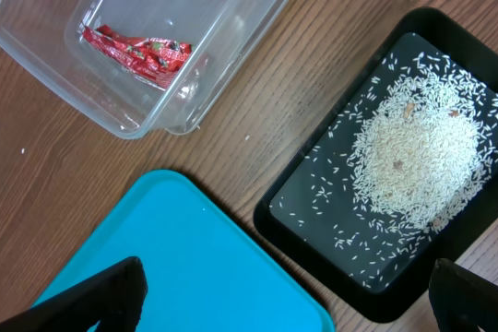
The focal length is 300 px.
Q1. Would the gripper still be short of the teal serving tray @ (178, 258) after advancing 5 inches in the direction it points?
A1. yep

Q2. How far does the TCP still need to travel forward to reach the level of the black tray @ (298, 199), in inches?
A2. approx. 8.8 inches

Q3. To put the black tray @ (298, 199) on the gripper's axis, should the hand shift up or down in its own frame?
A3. down

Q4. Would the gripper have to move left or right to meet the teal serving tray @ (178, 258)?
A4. left

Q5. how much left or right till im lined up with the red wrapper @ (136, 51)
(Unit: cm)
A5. left: 16.0 centimeters

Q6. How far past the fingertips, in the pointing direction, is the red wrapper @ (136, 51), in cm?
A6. approx. 26.3 centimeters

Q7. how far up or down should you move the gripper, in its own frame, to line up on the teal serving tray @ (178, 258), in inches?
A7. down: 7.5 inches

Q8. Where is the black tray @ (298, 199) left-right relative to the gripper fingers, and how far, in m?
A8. right: 0.013 meters

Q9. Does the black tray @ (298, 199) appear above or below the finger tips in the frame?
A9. above

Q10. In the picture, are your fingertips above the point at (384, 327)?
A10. yep

